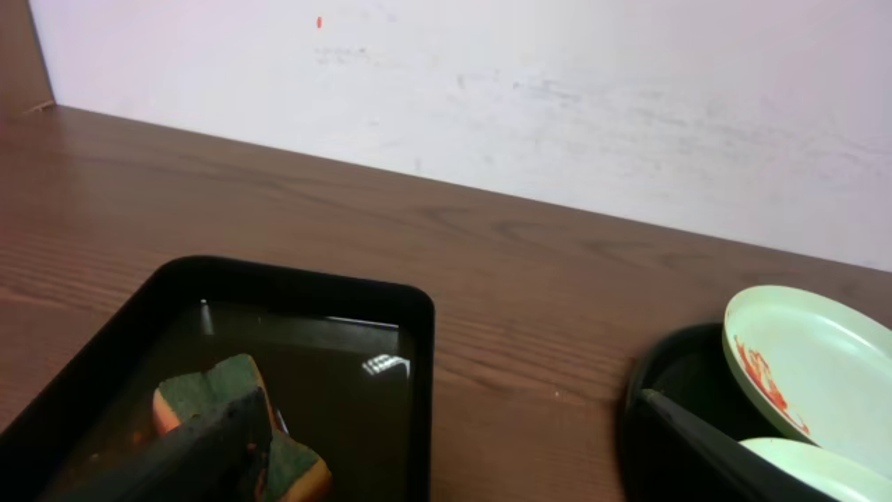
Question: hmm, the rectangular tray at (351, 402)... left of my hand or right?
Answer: It's left for the rectangular tray at (351, 402).

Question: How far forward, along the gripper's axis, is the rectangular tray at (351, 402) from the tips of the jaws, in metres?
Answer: Approximately 0.14 m.

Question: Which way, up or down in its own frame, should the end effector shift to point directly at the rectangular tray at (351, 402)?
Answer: Move the gripper down.

